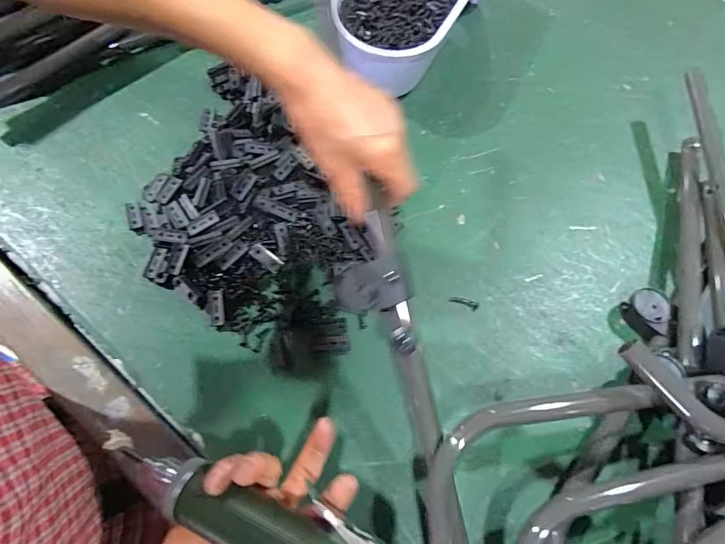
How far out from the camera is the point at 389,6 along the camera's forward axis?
55.0cm

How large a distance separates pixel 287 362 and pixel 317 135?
218 mm

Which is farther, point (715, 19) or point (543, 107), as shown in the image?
point (715, 19)

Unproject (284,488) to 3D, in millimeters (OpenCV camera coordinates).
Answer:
(-58, 161, 316)

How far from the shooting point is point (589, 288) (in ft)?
1.552

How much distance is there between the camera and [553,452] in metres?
0.394

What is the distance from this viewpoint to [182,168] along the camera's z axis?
0.490 metres

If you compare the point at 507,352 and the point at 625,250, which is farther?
the point at 625,250

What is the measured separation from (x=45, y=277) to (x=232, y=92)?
305 millimetres

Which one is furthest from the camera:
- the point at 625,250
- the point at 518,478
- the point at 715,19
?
the point at 715,19

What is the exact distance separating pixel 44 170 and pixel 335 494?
488 mm

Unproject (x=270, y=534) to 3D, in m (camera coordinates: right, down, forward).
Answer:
(-0.059, 0.168, 0.272)

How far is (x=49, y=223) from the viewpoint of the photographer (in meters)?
0.462

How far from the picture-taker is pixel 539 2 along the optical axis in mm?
689

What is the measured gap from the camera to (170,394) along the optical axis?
0.394 m

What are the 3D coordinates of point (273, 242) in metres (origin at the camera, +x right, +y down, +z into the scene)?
(-0.096, -0.031, 0.456)

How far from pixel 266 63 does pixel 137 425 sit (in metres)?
0.320

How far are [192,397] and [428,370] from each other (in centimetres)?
22.6

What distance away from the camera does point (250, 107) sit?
1.705 feet

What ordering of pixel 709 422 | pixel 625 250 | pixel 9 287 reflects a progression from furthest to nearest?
pixel 625 250
pixel 9 287
pixel 709 422

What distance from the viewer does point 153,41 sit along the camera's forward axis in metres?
0.569

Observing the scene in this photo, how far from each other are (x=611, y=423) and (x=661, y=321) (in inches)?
4.88

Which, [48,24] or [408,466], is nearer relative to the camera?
[408,466]
